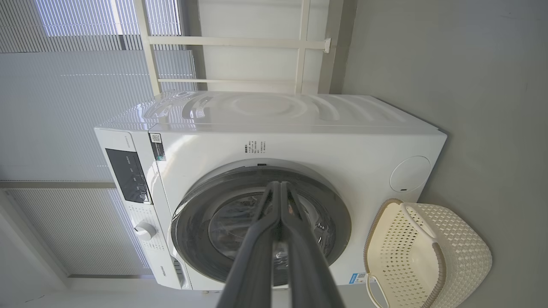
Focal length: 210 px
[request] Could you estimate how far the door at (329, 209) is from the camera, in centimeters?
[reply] 48.7
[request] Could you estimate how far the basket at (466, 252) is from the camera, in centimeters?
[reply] 35.3
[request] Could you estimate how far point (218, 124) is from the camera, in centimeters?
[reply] 46.0
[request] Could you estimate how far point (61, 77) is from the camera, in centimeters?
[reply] 115.0
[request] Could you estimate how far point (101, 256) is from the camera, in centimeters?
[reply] 182.2
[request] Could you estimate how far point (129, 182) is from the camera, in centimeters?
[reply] 46.6
